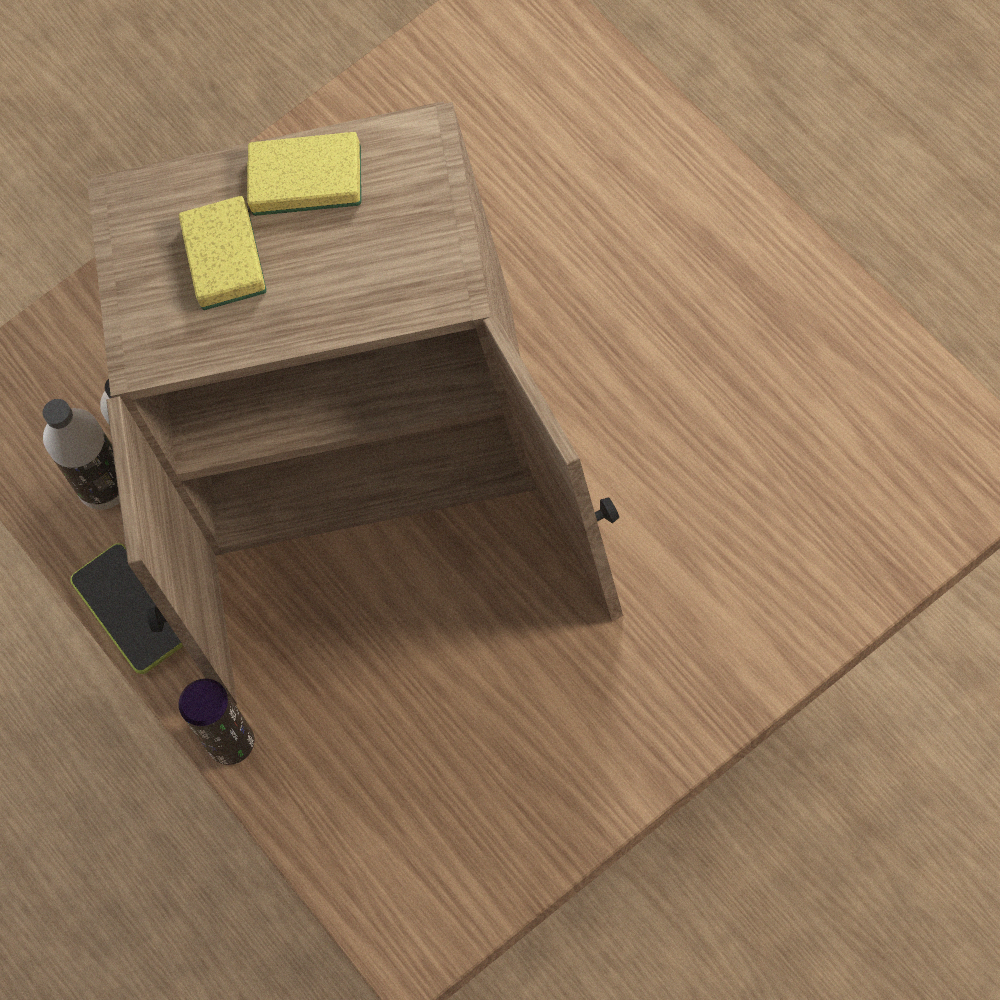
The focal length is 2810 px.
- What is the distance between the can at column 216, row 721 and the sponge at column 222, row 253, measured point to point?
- ~1.6 ft
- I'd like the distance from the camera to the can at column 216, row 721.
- ~9.6 ft
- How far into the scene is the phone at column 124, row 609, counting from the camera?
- ~10.3 ft
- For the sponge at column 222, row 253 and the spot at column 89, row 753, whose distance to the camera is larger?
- the spot at column 89, row 753
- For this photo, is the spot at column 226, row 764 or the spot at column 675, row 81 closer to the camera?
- the spot at column 226, row 764
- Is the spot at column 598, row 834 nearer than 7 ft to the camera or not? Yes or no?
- no
